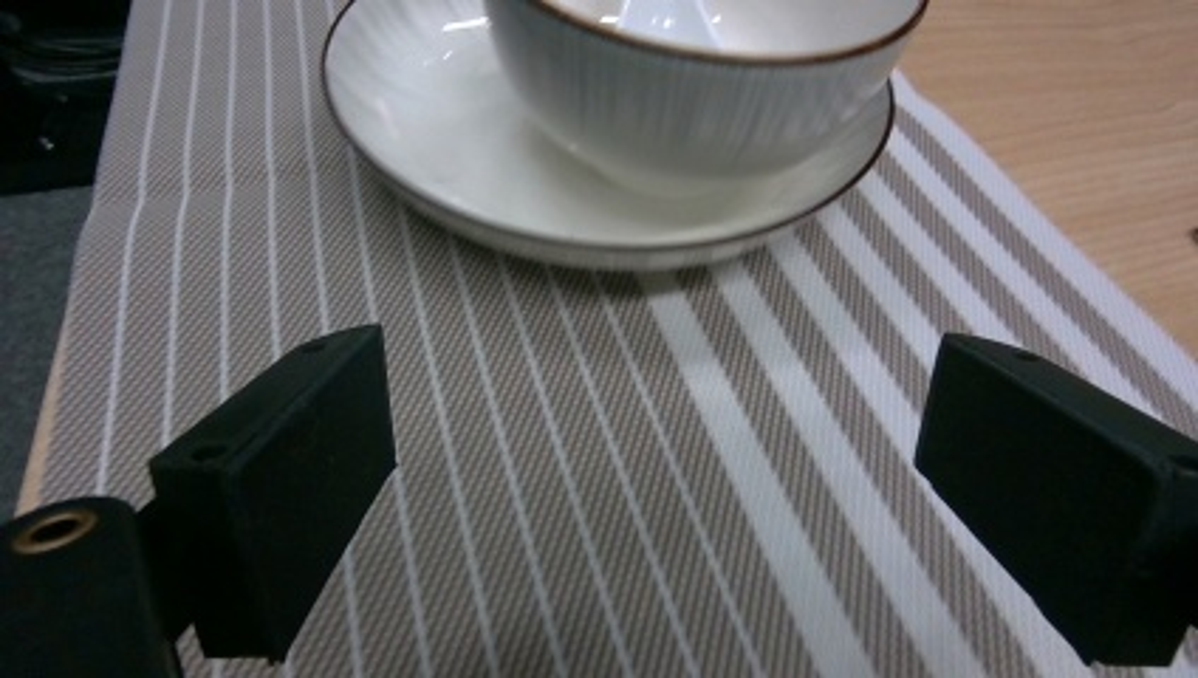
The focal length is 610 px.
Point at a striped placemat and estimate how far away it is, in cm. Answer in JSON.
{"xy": [659, 515], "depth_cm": 14.4}
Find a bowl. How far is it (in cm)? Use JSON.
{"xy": [688, 120], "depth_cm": 13.8}
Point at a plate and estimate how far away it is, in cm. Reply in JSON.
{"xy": [425, 105], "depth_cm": 21.1}
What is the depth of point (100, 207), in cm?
19.0
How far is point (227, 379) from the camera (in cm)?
15.7
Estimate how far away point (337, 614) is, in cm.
12.7
